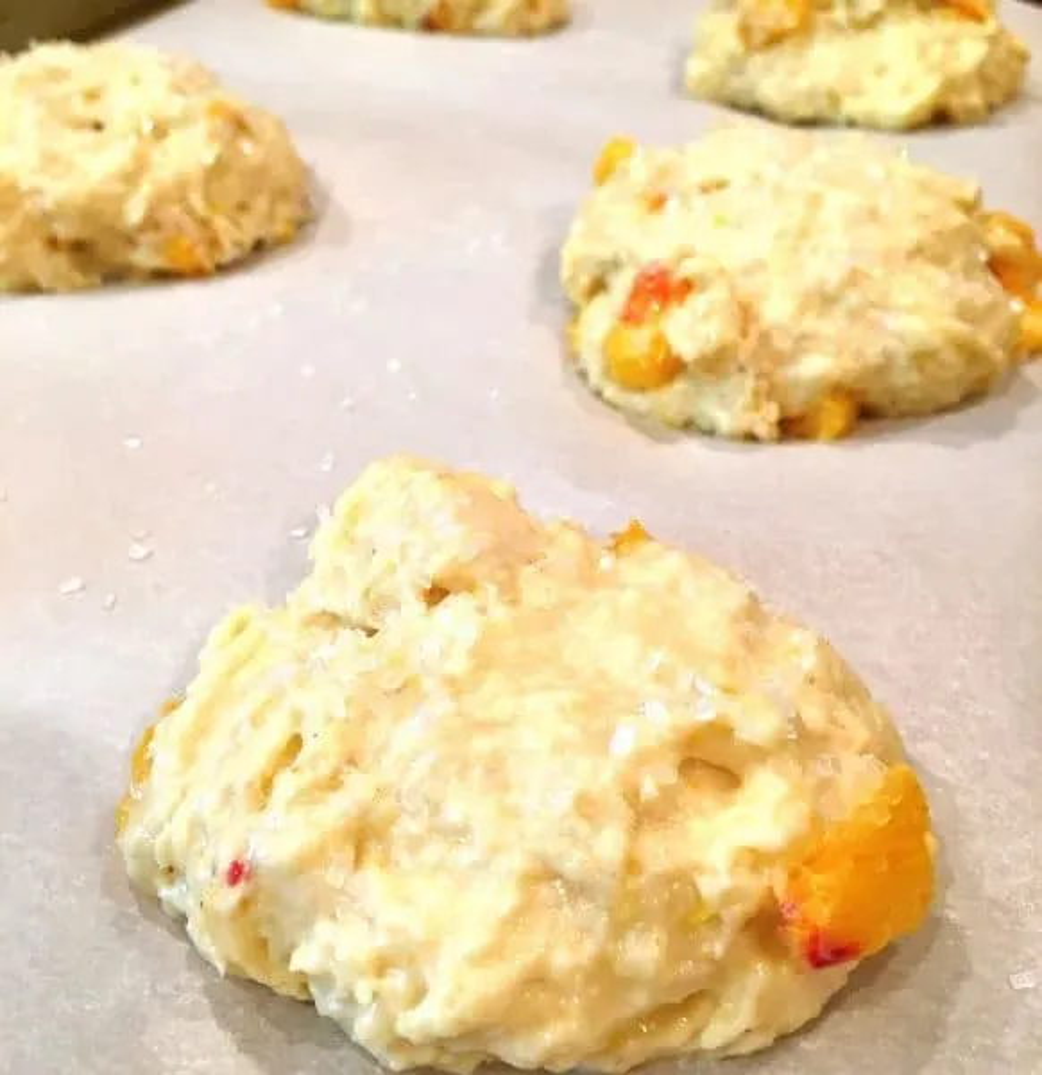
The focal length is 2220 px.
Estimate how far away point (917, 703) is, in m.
0.232
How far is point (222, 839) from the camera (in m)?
0.204
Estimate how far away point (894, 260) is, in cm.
28.1
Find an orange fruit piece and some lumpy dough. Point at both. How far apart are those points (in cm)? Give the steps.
Orange fruit piece: pixel (863, 877), depth ≈ 19.9 cm
Lumpy dough: pixel (527, 796), depth ≈ 20.1 cm
Difference in the image plane ≈ 3.1 cm
Depth difference = 20.1 − 19.9 = 0.2 cm
Distance = √(difference in the image plane² + depth difference²) = √(3.1² + 0.2²) = 3.1 cm
